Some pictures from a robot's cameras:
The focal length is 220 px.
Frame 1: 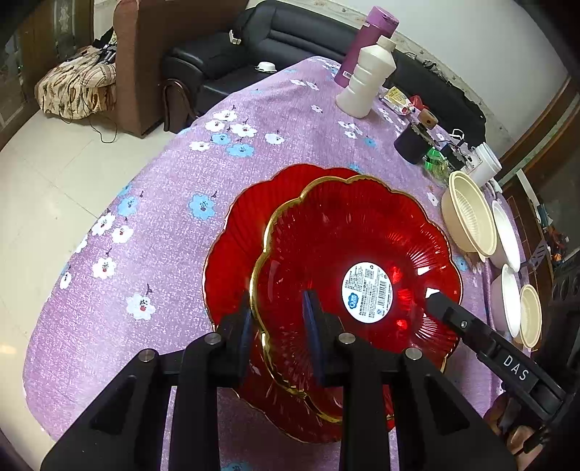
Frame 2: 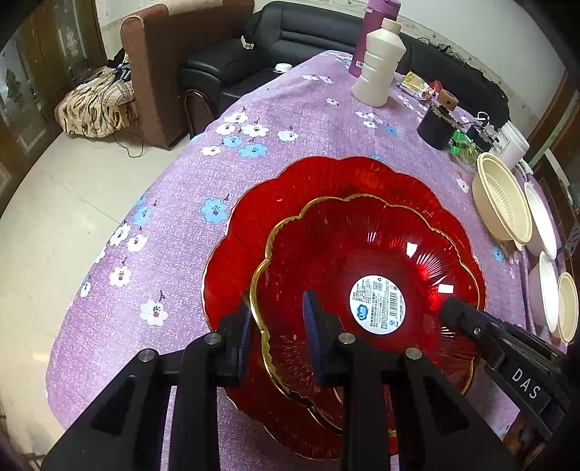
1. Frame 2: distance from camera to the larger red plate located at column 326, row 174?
It's about 148 millimeters away.
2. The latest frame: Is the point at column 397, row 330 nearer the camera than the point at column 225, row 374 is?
nope
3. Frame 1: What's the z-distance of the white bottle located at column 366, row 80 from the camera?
Somewhere near 261 millimeters.
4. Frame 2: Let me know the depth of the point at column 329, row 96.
I'd say 280 millimeters.
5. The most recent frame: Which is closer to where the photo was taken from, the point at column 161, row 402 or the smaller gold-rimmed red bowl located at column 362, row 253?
The point at column 161, row 402 is closer.
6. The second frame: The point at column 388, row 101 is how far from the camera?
It's about 314 millimeters away.
